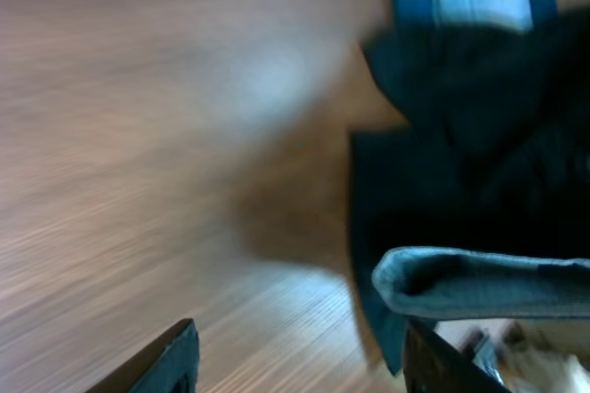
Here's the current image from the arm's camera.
Is the black garment at (522, 172) left or right of the gripper, and by how much, in metres? Return JSON. Count left as positive. -> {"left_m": -0.226}
Can you tell how far the black garment at (522, 172) is from the camera, in metres? Return JSON. -> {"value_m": 0.380}
